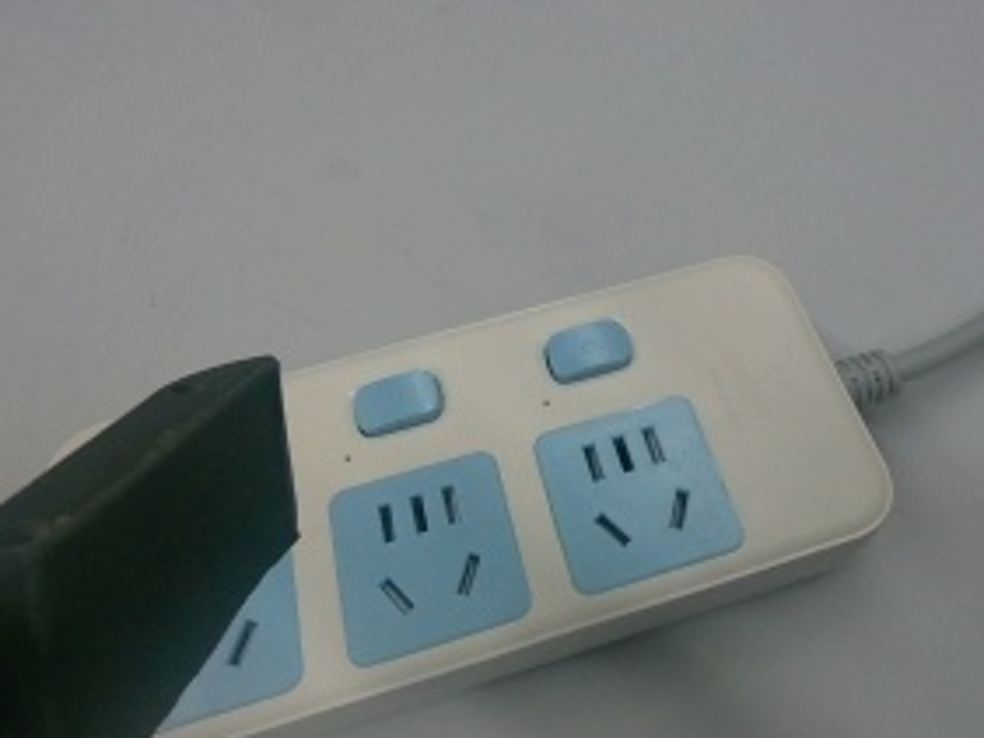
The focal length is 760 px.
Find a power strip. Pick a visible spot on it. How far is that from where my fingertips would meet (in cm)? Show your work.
Where the fingertips would meet: pixel (650, 379), depth ≈ 11.2 cm
Power strip: pixel (583, 466), depth ≈ 15.3 cm
Ahead = object depth − fingertip depth = 15.3 − 11.2 = 4.1 cm
Right of the fingertips ≈ -1.0 cm
Down from the fingertips ≈ 2.0 cm
Total distance = √(ahead² + right² + down²) = √(4.1² + (-1.0)² + 2.0²) = 4.7 cm
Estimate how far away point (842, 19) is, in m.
0.27
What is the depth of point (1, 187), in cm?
23.7
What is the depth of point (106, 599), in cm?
6.2
